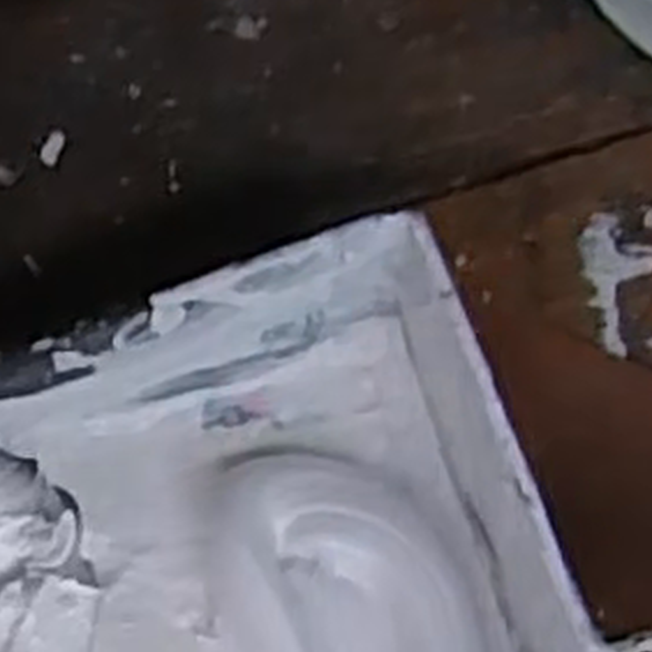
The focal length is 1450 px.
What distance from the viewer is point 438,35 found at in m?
0.533

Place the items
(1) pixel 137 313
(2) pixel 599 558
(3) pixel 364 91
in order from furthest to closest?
1. (3) pixel 364 91
2. (2) pixel 599 558
3. (1) pixel 137 313

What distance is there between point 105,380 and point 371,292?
0.087m

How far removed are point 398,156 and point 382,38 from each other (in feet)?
0.152

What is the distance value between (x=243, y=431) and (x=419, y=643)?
91mm

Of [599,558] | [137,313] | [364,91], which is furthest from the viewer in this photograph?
[364,91]

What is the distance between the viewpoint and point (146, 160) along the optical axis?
0.519m

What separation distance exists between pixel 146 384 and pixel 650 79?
0.215 metres

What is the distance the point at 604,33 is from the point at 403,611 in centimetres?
22.7

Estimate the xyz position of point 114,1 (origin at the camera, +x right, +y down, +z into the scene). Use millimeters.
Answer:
(-76, -117, 528)

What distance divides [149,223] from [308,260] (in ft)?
0.333

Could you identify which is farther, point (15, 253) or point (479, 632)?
point (15, 253)

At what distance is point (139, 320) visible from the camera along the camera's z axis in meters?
0.432

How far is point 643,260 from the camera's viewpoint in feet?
1.653

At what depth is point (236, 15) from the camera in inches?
21.01

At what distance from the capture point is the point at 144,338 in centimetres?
44.0

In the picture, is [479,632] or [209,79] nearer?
[479,632]

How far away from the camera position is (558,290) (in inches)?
19.75

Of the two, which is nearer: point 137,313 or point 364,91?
point 137,313

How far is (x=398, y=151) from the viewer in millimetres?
521

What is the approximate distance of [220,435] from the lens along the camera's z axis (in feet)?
1.574

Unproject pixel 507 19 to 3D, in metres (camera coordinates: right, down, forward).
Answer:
(0.067, -0.113, 0.534)

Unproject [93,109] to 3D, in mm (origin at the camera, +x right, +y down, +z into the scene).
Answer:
(-83, -77, 523)
